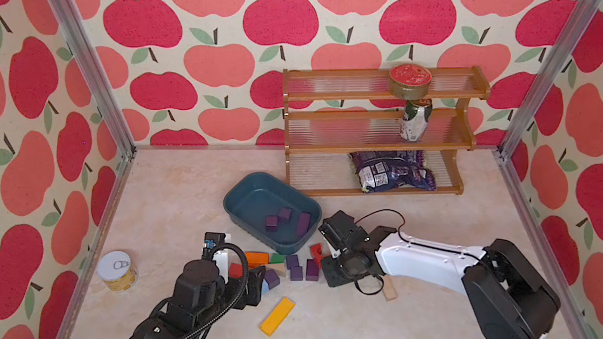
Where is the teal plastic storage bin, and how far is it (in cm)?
(263, 205), 108.7 cm
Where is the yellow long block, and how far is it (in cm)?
(277, 317), 89.2 cm
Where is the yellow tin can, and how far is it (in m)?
(116, 267), 0.912 m
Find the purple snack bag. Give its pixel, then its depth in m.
(376, 171), 1.073 m
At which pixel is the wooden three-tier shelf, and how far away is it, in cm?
(349, 132), 122.0 cm
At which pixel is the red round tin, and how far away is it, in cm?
(408, 81), 91.2 cm
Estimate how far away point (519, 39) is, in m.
1.003
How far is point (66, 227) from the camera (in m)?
0.914
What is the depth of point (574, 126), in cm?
99.0
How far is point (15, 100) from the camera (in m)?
0.768
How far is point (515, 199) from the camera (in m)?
1.128
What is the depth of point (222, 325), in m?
0.886
